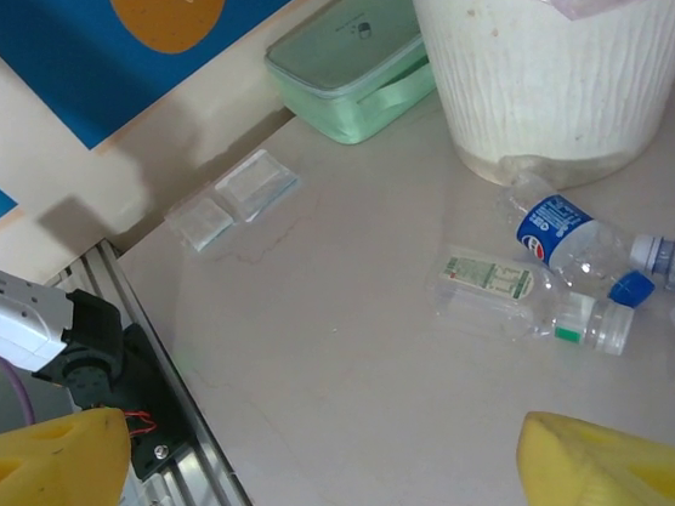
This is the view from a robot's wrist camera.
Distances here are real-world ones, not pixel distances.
**how far between the spot at (342, 202) and the spot at (406, 217)**
9.3 centimeters

**how far between the spot at (283, 319) and the spot at (1, 495)**
47.9 centimeters

**how far between the spot at (278, 348) and the spot at (449, 44)**
34.3 centimeters

